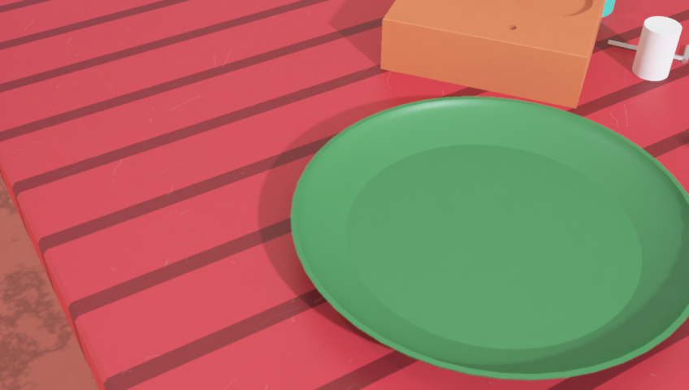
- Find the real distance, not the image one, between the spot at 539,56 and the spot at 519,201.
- 3.5 inches
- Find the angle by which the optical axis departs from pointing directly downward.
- 49 deg
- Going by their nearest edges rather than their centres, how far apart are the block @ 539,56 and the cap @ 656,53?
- 0.9 inches
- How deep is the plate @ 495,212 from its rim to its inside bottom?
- 0.5 inches
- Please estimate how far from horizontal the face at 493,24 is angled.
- 0 deg
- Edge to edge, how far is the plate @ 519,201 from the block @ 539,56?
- 1.0 inches
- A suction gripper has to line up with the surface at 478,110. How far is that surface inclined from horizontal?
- 37 deg
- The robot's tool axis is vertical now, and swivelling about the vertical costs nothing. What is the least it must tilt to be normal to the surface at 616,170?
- 25 deg
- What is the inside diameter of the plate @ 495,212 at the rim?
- 6.5 inches
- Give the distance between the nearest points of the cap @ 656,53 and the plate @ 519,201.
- 2.9 inches
